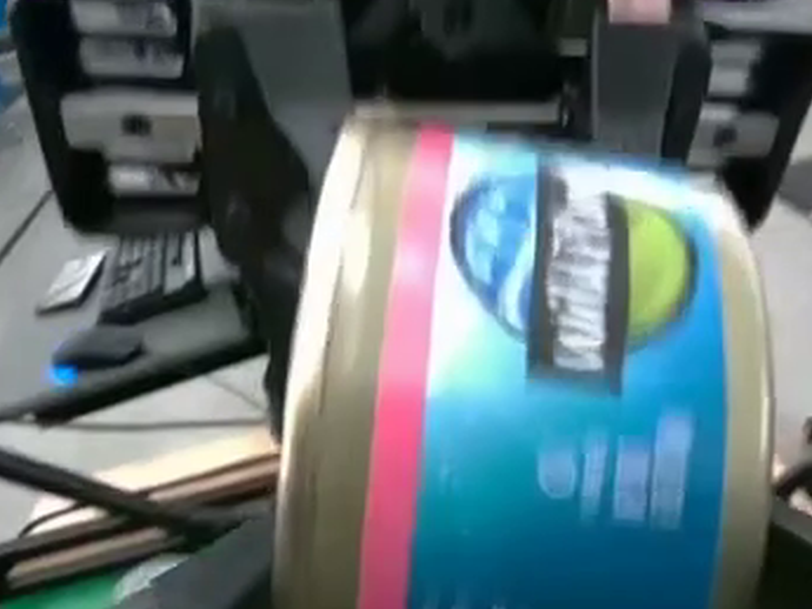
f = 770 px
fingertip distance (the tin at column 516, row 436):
3.6 centimetres
